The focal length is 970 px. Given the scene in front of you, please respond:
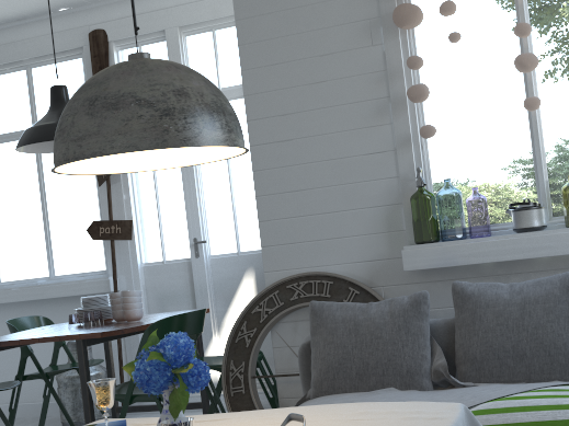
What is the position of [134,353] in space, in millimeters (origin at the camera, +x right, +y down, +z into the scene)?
(-1338, 1251, 8596)

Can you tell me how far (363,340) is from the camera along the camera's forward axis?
4.78m

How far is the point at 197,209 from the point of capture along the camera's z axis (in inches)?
330

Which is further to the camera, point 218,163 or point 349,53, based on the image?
point 218,163

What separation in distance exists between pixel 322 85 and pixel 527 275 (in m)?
1.54

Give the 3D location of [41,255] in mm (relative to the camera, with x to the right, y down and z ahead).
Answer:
(-2273, 400, 9021)

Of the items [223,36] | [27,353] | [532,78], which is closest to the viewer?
[532,78]

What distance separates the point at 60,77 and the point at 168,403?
6.57m

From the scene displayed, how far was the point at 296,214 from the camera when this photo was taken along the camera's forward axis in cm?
558

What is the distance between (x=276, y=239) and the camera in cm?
563

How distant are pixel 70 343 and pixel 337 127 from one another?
3.76 meters

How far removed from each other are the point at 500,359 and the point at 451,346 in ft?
0.94

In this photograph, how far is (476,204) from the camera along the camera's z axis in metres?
14.4

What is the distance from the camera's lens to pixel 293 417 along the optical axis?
280 cm

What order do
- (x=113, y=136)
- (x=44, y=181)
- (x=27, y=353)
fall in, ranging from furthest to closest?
(x=44, y=181)
(x=27, y=353)
(x=113, y=136)

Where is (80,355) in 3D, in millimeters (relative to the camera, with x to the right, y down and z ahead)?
(-1191, 832, 5624)

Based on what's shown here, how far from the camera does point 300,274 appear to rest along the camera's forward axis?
5.50m

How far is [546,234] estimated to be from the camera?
195 inches

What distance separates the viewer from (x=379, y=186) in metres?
5.41

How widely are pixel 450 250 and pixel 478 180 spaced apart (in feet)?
1.48

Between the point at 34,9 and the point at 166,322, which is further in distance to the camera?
the point at 34,9

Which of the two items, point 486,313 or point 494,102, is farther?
point 494,102

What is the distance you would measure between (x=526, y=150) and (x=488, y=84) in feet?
1.35
